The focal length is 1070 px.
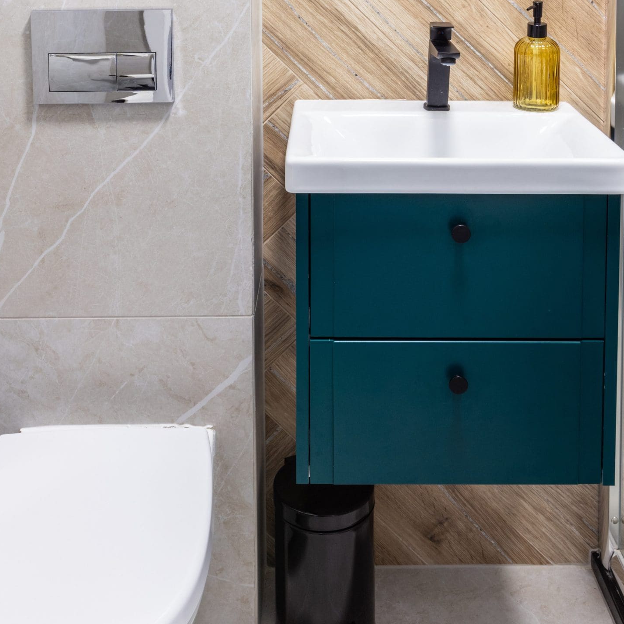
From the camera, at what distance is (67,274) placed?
5.73 feet

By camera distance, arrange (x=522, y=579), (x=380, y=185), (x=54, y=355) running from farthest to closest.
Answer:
(x=522, y=579)
(x=54, y=355)
(x=380, y=185)

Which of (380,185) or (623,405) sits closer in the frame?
(380,185)

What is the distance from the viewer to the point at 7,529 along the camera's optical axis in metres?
1.41

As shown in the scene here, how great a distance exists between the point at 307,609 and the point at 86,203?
30.9 inches

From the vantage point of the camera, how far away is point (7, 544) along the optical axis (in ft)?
4.50

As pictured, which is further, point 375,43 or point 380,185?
point 375,43

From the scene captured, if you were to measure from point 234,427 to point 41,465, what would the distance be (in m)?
0.35

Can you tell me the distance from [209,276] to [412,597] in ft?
2.51

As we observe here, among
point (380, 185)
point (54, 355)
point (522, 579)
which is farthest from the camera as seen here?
point (522, 579)

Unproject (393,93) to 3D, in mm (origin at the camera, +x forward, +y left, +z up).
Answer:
(1951, -151, 403)

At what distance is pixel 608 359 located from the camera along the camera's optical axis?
1.59 meters

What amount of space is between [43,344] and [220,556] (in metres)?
0.48

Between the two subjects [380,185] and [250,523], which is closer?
[380,185]

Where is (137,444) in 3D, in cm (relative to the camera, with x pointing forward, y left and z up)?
(166, 27, -20)

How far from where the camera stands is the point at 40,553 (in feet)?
4.44

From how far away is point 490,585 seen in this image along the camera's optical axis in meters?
2.09

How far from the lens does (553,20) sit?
192 centimetres

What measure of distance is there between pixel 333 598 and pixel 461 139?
32.1 inches

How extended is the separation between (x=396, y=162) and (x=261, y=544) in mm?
879

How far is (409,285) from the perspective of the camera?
1.57 metres

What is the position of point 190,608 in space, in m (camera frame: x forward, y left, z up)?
(1.31, 0.15, -0.36)

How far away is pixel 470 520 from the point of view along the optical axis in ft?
7.02
